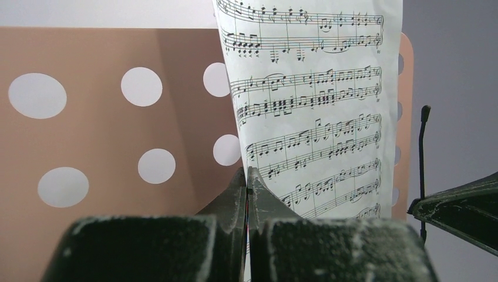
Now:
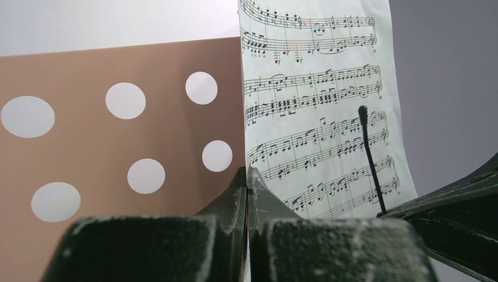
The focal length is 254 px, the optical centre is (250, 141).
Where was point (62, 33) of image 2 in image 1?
[173, 12]
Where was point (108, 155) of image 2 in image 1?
[199, 128]
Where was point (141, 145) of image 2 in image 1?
[225, 122]
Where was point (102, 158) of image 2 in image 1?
[194, 131]
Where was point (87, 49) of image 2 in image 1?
[191, 30]
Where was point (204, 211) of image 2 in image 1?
on the gripper
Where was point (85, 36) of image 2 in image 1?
[190, 17]
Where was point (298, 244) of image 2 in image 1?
on the gripper
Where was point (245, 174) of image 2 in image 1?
on the gripper
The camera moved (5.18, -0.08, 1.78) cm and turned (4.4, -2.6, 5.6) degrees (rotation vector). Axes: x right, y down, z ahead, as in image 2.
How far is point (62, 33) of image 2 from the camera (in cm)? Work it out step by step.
Same point in image 1: (173, 12)
Lens distortion: small
Without the rotation = (173, 12) rotated by (-4.4, 2.6, -5.6) degrees = (177, 44)
Disparity in x = 177 - 62 = 115 px
Pixels from centre = 177 - 250 = -73 px
Depth = (focal length * move right - pixels from centre * move ahead) / disparity = (254 * 5.18 - (-73) * 1.78) / 115 = (1315.72 - (-129.94)) / 115 = 1445.66 / 115 = 12.6 cm
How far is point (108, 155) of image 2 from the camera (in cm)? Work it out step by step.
Same point in image 1: (199, 128)
Lens distortion: small
Without the rotation = (199, 128) rotated by (-4.4, 2.6, -5.6) degrees = (211, 152)
Disparity in x = 211 - 108 = 103 px
Pixels from centre = 211 - 250 = -39 px
Depth = (focal length * move right - pixels from centre * move ahead) / disparity = (254 * 5.18 - (-39) * 1.78) / 103 = (1315.72 - (-69.42)) / 103 = 1385.14 / 103 = 13.4 cm
